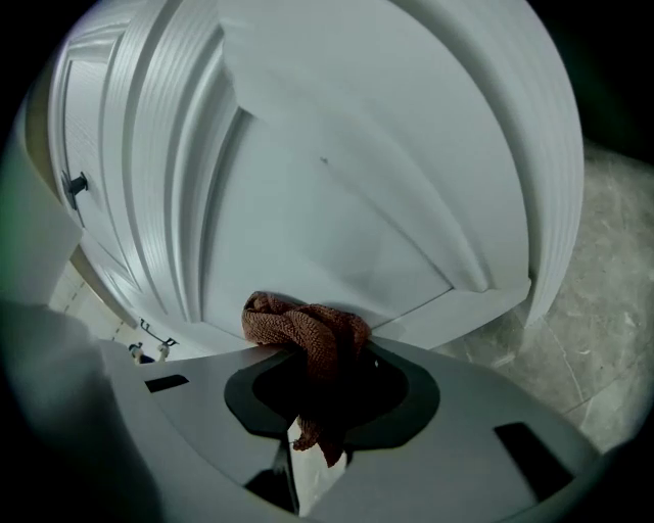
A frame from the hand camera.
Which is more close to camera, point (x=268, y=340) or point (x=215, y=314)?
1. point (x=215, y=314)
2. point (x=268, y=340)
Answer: 2
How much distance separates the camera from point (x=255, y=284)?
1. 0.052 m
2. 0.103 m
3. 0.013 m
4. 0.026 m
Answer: 2
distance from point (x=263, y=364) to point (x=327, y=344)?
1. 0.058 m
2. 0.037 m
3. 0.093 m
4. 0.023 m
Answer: 2
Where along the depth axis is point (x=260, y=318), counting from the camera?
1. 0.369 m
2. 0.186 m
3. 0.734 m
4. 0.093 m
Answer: 4
